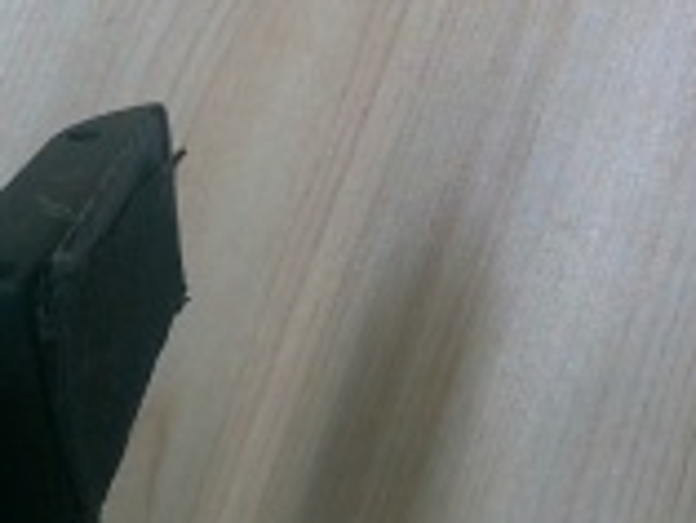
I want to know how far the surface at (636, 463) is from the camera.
Roughly 15.8 centimetres.
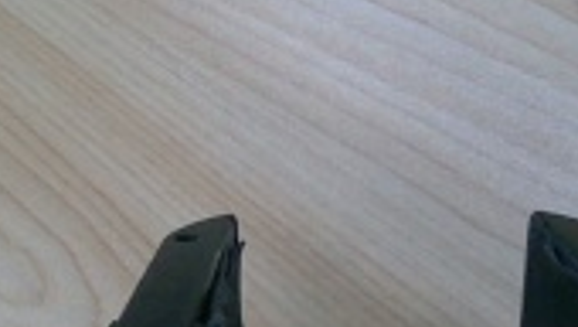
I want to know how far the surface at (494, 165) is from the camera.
Roughly 13.2 centimetres.
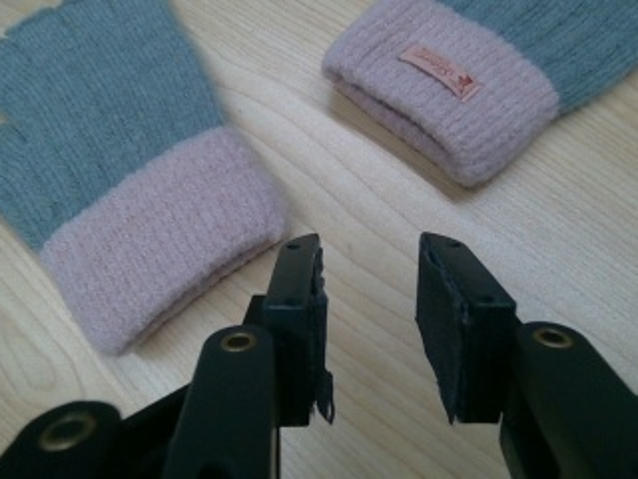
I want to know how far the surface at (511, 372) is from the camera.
Roughly 7.1 centimetres.
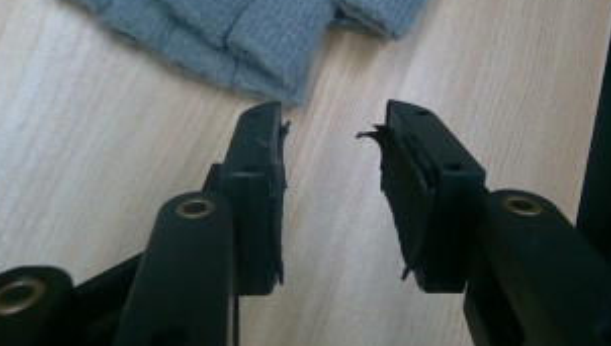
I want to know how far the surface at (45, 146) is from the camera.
Roughly 13.6 centimetres.
